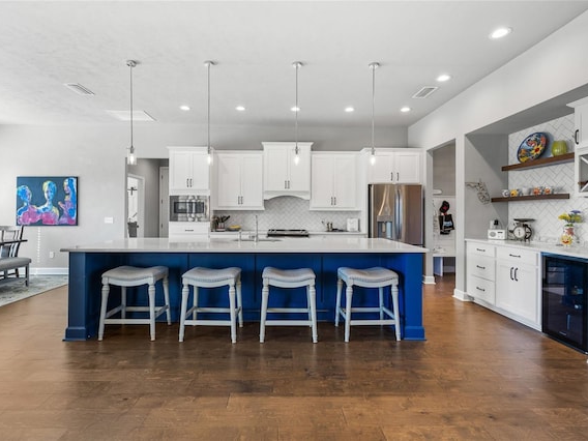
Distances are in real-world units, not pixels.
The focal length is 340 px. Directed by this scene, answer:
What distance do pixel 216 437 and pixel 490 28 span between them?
151 inches

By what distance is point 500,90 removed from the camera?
3.94m

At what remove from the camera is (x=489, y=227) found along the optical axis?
4.67 meters

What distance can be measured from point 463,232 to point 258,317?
2985 millimetres

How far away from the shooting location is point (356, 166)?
6269mm

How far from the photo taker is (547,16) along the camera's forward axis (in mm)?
2902

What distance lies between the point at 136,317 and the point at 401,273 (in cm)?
282

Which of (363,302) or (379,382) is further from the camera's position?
(363,302)

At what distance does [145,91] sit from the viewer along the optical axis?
185 inches

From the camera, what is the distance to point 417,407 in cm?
211

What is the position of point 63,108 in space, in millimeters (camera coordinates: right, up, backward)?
(-3652, 1781, -5433)

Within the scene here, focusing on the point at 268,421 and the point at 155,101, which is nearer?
the point at 268,421

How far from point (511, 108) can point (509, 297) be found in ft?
6.79

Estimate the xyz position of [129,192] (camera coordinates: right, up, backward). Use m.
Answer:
(-3.67, 0.64, -7.68)

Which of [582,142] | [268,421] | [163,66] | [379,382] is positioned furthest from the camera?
[163,66]

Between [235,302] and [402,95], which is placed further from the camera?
[402,95]

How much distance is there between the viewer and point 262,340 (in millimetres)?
3118

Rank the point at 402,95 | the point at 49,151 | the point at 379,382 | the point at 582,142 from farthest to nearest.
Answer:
the point at 49,151 → the point at 402,95 → the point at 582,142 → the point at 379,382

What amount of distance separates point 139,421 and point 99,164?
5.81 meters

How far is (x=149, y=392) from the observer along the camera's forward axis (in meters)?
2.25

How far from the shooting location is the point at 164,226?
27.1 ft

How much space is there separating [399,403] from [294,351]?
1018 millimetres

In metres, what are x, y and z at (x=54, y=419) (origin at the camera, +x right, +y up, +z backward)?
(-1.37, -1.14, -1.96)
